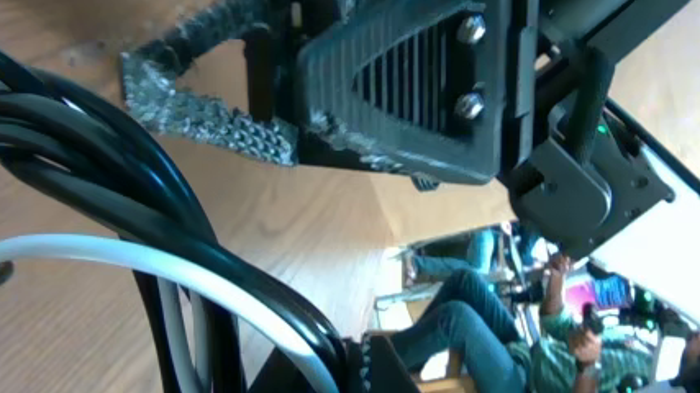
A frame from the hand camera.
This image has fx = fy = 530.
**Please report the distance between the lens and point (558, 185). (Unit: centimetres) Digits only.**
23.7

**Compared with point (523, 302), is point (209, 20) closer to the camera? Write 1 for yes and 0 for no.**
1

**Tell me the distance from the camera to point (459, 216). (Unit: centimetres) Digits only.**
97.9

**which one closer to camera, point (674, 112) or point (436, 108)?**
point (436, 108)

**distance from camera to point (287, 246)? (Unit: centimetres) Digits only.**
63.4

**Tell me the distance between point (459, 216) and point (674, 112). (Unit: centimetres) Digits only.**
37.7

